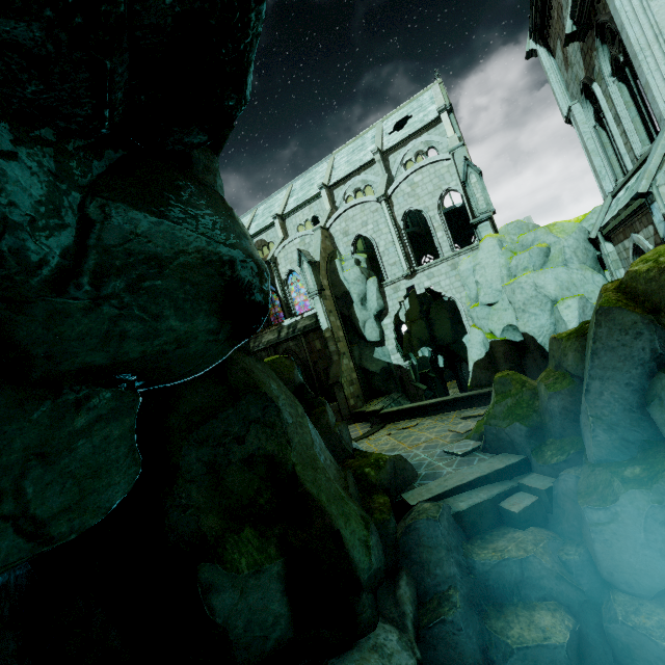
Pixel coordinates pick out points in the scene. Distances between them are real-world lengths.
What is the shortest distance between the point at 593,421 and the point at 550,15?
55.6 feet

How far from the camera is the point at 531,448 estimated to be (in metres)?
9.31

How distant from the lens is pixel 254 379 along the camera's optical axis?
752 centimetres

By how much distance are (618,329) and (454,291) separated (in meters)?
17.3

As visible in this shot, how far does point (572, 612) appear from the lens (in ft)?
22.0

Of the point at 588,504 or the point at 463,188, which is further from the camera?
the point at 463,188

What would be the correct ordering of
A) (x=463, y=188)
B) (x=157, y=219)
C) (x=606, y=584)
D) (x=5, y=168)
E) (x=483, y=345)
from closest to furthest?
(x=5, y=168), (x=157, y=219), (x=606, y=584), (x=483, y=345), (x=463, y=188)

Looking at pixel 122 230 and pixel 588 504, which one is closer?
pixel 122 230

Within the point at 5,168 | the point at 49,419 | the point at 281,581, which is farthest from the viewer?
the point at 281,581

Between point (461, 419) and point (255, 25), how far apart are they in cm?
1562

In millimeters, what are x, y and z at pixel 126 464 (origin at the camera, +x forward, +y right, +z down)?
(4605, -2857, 1835)

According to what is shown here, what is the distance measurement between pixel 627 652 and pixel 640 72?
1294 cm

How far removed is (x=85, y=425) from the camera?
13.5ft

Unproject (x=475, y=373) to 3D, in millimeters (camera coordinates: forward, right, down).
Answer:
(18250, 7842, 2253)

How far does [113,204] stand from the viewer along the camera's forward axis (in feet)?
14.1

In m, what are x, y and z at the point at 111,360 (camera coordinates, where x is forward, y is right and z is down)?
(4.23, -2.81, 0.35)

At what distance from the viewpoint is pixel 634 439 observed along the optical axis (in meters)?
6.85

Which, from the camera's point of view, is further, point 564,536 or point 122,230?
point 564,536

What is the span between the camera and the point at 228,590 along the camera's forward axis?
4.82m

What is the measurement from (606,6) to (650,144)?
166 inches

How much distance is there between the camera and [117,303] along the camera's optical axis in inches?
157

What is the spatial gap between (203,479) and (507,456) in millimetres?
8510

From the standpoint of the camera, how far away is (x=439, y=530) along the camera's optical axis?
7.51m
